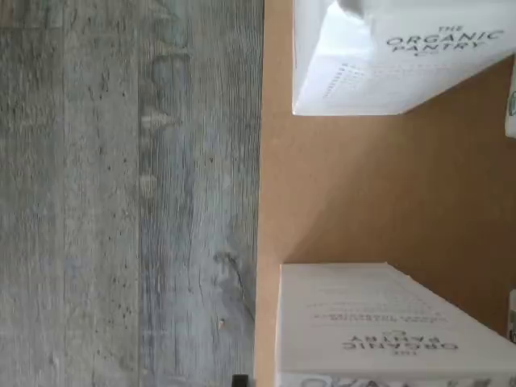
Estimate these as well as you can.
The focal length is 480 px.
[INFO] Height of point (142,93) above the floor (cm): 0
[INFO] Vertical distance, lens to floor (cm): 37
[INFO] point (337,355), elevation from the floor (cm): 24
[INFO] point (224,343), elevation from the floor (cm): 0
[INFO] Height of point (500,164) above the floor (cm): 8
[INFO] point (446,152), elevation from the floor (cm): 7
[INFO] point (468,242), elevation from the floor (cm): 7
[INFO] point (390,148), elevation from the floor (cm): 7
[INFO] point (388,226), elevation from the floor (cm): 7
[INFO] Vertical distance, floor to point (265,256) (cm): 7
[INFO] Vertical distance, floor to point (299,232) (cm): 7
